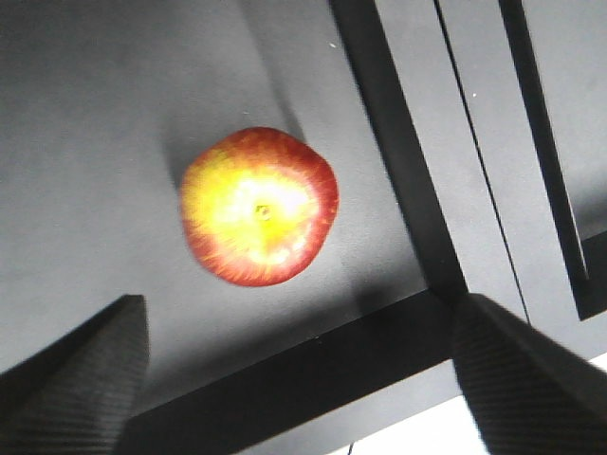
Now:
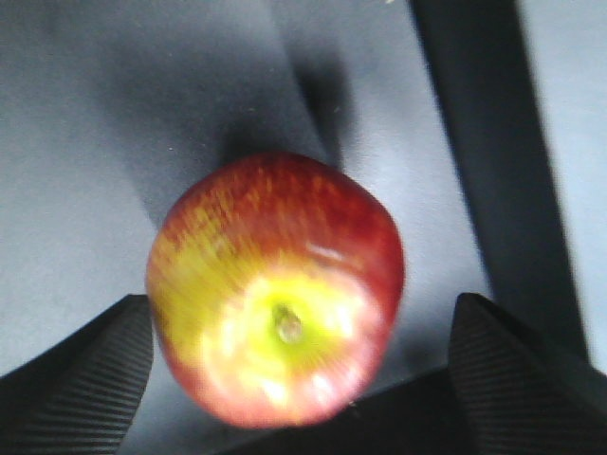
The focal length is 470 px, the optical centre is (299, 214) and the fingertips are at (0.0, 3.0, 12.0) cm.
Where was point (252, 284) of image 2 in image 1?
[244, 182]
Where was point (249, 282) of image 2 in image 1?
[243, 181]
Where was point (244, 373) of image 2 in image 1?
[238, 239]
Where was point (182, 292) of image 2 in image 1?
[204, 190]
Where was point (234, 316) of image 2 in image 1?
[234, 202]
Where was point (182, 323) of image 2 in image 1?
[203, 211]
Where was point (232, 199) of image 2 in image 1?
[234, 142]
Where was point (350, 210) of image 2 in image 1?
[301, 150]
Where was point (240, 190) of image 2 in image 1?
[238, 138]
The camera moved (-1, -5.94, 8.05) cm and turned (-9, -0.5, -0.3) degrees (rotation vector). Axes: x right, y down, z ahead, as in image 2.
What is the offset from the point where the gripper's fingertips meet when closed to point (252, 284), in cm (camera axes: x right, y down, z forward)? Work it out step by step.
In image 1: (244, 182)
Lens distortion: small
Corrected for the turn = (244, 182) rotated by (9, 0.5, 0.3) degrees = (247, 106)
Shift in y = 106 − 284 = -178 px
Pixels from centre = 106 − 214 = -108 px
Depth = (focal length × move down − pixels from centre × move ahead) ÷ shift = (470 × (-5.94) − (-108) × 8.05) ÷ (-178) = (-2791.8 − (-869.4)) ÷ (-178) = -1922.4 ÷ (-178) = 10.8 cm
Right of the camera = (x − centre x) × depth ÷ focal length = (252 − 299) × 10.8 ÷ 470 = -1.1 cm
Down from the camera = (y − centre y) × depth ÷ focal length = (284 − 214) × 10.8 ÷ 470 = 1.6 cm
From the fingertips = (right, down, depth) − fingertips = (-1.1, 1.6, 10.8) − (0.0, 3.0, 12.0) = (-1.1, -1.4, -1.2) cm
Between the fingers? maybe
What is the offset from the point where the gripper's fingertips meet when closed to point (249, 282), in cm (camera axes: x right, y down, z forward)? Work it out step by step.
In image 1: (243, 181)
Lens distortion: small
Corrected for the turn = (243, 181) rotated by (9, 0.5, 0.3) degrees = (246, 105)
Shift in y = 105 − 282 = -177 px
Pixels from centre = 105 − 214 = -109 px
Depth = (focal length × move down − pixels from centre × move ahead) ÷ shift = (470 × (-5.94) − (-109) × 8.05) ÷ (-177) = (-2791.8 − (-877.45)) ÷ (-177) = -1914.35 ÷ (-177) = 10.8 cm
Right of the camera = (x − centre x) × depth ÷ focal length = (249 − 299) × 10.8 ÷ 470 = -1.1 cm
Down from the camera = (y − centre y) × depth ÷ focal length = (282 − 214) × 10.8 ÷ 470 = 1.6 cm
From the fingertips = (right, down, depth) − fingertips = (-1.1, 1.6, 10.8) − (0.0, 3.0, 12.0) = (-1.1, -1.4, -1.2) cm
Between the fingers? maybe
